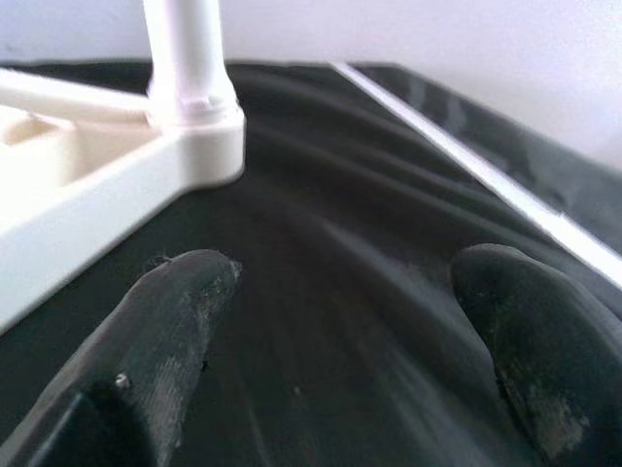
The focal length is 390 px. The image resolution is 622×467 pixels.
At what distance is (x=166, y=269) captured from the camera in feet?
0.267

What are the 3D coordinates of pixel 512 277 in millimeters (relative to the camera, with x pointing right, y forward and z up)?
(40, 77, -10)

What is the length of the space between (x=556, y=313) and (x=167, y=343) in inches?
2.59

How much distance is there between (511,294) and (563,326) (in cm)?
1.1

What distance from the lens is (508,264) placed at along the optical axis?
0.081m

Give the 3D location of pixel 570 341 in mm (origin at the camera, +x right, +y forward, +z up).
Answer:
(42, 64, -18)

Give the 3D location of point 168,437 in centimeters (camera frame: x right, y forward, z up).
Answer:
(-2.4, 6.5, -3.5)

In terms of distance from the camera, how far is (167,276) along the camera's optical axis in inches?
3.00

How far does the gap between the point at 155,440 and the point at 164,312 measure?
20 mm

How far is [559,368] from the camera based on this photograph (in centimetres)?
6.4

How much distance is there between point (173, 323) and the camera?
6.6cm

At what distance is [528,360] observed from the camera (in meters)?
0.069

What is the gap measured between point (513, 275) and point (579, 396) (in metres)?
0.024

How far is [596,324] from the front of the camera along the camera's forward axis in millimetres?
63

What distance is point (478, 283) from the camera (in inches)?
3.34

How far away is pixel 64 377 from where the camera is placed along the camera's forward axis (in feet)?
0.190
